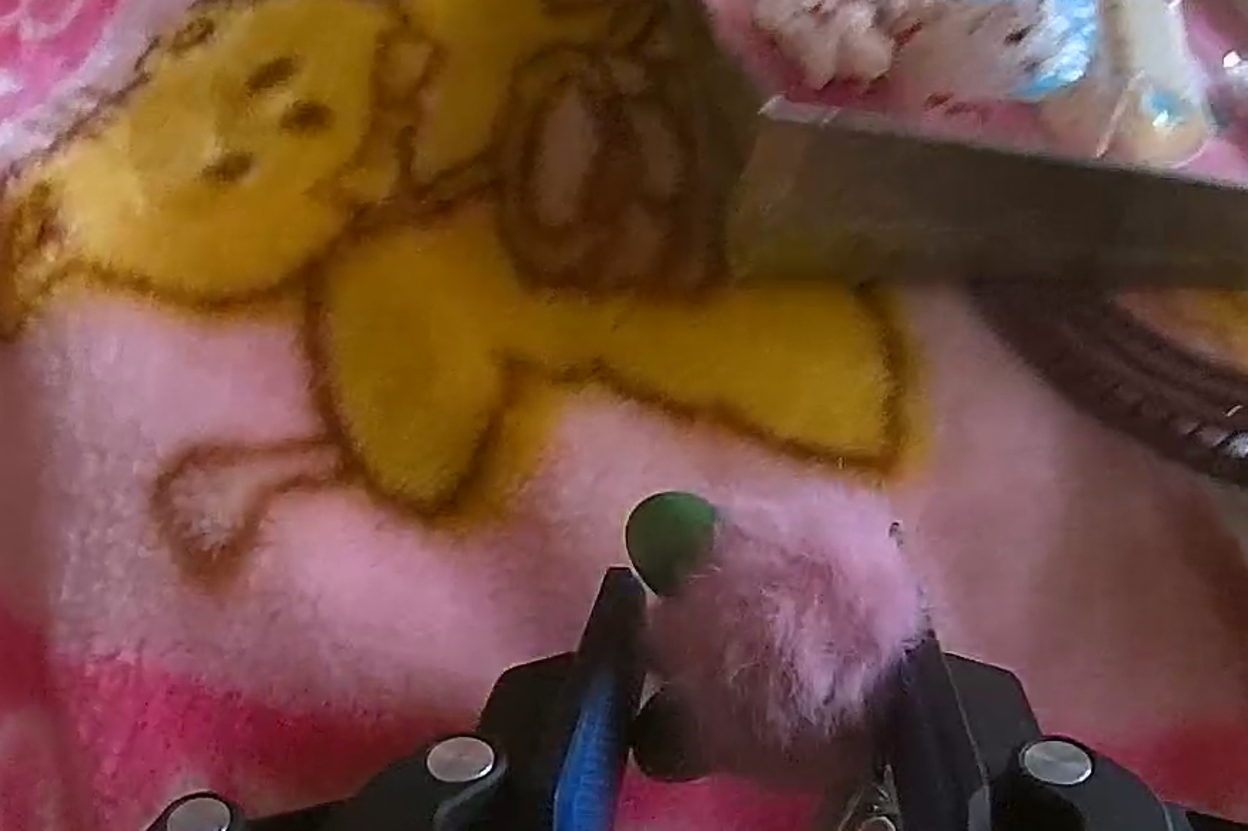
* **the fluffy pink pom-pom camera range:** 9.3 cm.
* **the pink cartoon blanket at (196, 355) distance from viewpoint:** 13.3 cm.
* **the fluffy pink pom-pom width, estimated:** 3.1 cm.
